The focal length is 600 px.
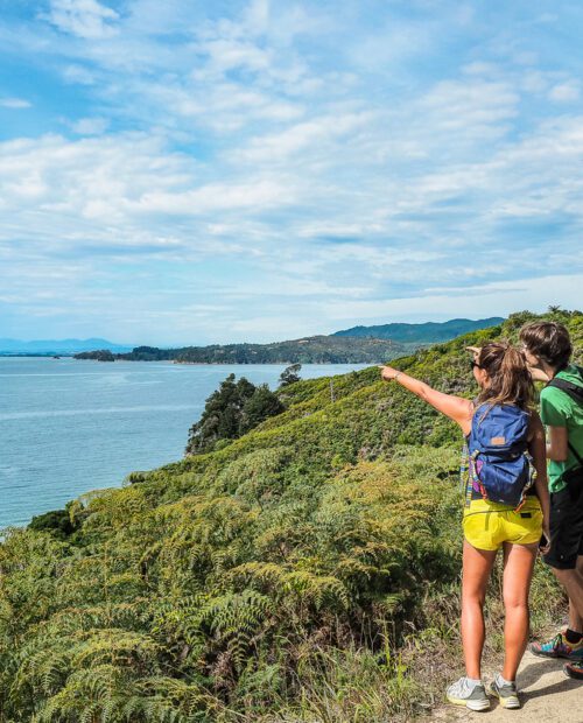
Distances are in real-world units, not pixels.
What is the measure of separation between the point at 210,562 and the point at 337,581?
48.0 inches

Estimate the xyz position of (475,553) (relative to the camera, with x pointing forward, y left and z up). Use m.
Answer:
(3.12, -0.96, -1.00)

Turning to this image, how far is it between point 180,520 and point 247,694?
2.02 m

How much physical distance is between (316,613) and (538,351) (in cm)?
241

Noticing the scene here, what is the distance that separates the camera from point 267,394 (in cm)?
5644

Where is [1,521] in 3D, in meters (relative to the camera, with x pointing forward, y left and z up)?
(31.61, 15.28, -8.45)

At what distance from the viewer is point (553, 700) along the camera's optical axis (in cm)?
306

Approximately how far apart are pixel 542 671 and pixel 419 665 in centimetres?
69

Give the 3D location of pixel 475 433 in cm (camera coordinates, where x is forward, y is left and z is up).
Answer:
(304, -93, -36)

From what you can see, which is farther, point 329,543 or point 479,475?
point 329,543

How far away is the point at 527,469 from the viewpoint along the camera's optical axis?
2.94 meters

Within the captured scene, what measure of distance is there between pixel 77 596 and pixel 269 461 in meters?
6.37

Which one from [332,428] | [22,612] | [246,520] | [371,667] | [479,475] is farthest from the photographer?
[332,428]

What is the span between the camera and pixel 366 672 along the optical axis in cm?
340

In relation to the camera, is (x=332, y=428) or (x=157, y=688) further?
(x=332, y=428)

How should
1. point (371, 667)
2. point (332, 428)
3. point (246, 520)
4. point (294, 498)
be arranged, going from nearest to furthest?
point (371, 667)
point (246, 520)
point (294, 498)
point (332, 428)

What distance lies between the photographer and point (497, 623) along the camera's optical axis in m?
4.11

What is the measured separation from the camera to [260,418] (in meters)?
54.3

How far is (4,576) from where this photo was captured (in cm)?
513

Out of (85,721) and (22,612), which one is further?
(22,612)

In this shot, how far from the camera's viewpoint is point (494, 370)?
3082mm

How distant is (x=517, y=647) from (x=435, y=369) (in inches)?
953

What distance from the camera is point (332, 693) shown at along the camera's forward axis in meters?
3.18
